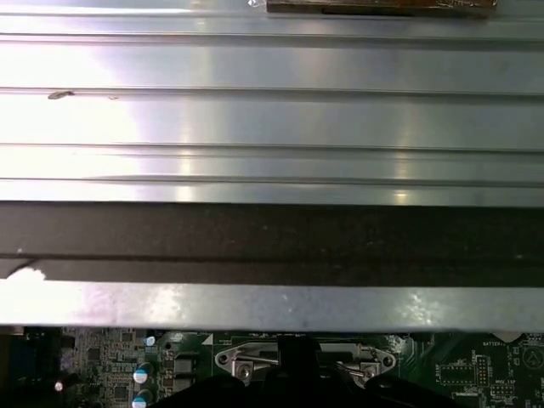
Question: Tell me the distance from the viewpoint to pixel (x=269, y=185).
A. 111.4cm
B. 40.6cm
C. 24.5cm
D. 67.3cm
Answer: C

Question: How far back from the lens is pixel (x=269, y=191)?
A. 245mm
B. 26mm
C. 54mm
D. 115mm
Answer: A

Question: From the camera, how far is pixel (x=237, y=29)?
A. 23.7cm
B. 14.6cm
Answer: A

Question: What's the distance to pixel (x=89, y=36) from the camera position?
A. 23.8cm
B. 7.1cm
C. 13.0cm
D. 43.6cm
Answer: A

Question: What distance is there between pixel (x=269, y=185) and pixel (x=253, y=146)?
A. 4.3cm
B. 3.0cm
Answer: B

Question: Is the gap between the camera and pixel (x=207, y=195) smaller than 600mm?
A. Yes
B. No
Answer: A

